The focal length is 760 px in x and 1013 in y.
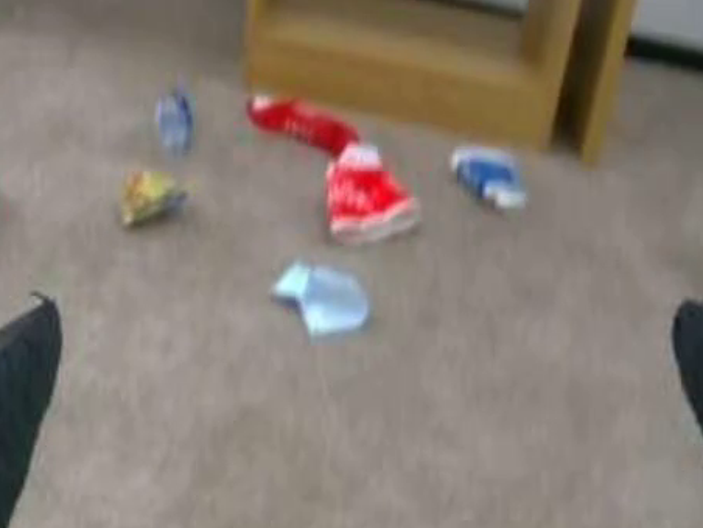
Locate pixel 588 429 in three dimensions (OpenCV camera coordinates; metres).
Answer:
(0.272, 0.143, 0.863)

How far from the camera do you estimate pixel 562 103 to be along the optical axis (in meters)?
1.505

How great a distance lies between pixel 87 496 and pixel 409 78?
90.0 cm

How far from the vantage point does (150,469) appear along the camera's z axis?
2.305 feet

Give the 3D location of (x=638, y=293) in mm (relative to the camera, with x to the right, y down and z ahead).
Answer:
(416, 34, 1106)

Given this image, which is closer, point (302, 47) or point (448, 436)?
point (448, 436)

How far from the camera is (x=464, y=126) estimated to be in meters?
1.410

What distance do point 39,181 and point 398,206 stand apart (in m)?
0.522

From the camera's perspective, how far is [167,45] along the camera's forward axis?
1.528m

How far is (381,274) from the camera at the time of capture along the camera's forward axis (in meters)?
1.025

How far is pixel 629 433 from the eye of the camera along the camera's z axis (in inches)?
34.09

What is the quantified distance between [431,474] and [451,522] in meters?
0.054

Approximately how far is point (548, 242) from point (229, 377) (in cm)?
58.1

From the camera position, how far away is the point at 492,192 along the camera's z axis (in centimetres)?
121.3

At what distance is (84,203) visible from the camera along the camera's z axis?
1039 millimetres

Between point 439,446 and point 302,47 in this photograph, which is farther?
point 302,47

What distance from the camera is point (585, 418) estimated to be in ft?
2.874

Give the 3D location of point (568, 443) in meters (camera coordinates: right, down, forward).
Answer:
(0.242, 0.151, 0.838)

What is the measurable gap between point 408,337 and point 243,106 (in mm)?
583

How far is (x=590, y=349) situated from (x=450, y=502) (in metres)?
0.331
